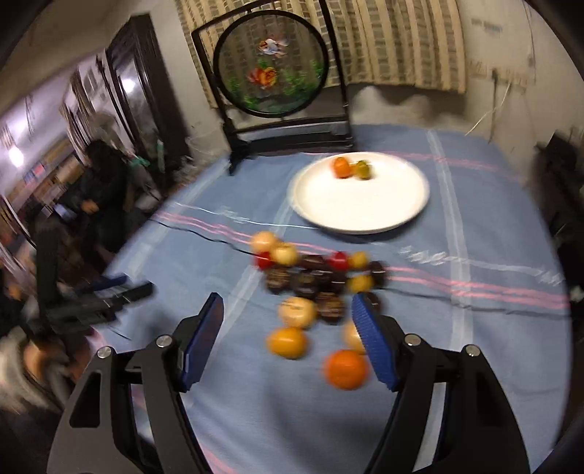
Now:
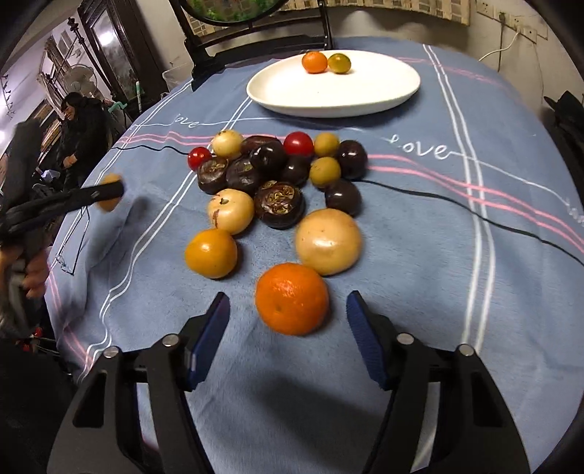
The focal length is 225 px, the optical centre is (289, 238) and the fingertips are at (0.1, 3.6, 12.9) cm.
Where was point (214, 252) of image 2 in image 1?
[294, 343]
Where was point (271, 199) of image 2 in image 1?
[328, 307]
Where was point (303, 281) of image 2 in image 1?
[354, 359]
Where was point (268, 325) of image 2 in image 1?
[334, 384]
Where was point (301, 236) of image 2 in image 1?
[348, 331]
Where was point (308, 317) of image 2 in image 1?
[358, 379]
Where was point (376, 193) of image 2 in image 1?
[393, 297]
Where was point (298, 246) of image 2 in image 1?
[346, 337]
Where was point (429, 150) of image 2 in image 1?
[433, 257]
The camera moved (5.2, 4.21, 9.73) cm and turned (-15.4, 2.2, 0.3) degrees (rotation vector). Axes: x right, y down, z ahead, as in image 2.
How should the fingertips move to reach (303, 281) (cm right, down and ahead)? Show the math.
In image 1: (354, 359)
Lens distortion: too large to triangulate
Estimated depth ~ 12.3 cm
Right of the camera = (x - centre x) * depth / focal length = (303 - 289) * 12.3 / 225 = 0.8 cm
Down from the camera = (y - centre y) * depth / focal length = (281 - 238) * 12.3 / 225 = 2.4 cm
From the fingertips = (right, down, depth) - fingertips = (0.8, 2.4, 12.3) - (0.1, 3.6, 12.9) = (0.7, -1.2, -0.6) cm
Between the fingers? maybe
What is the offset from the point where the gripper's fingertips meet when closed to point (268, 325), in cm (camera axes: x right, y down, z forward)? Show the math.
In image 1: (334, 384)
Lens distortion: too large to triangulate
Estimated depth ~ 12.9 cm
Right of the camera ~ -1.3 cm
Down from the camera ~ 5.3 cm
From the fingertips = (right, down, depth) - fingertips = (-1.3, 5.3, 12.9) - (0.1, 3.6, 12.9) = (-1.4, 1.7, 0.0) cm
Between the fingers? maybe
